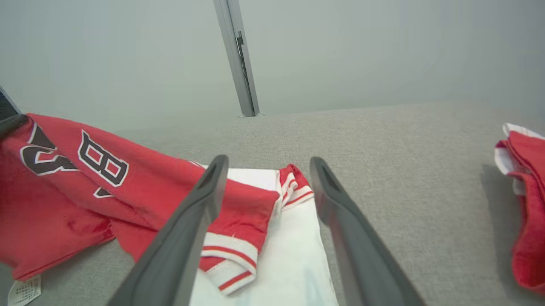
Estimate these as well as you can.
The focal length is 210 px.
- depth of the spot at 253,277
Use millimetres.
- Around 154 millimeters
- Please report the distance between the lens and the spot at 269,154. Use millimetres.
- Around 290 millimeters
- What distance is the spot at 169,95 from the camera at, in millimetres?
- Around 723 millimeters
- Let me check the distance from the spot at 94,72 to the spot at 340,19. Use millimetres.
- Around 822 millimeters
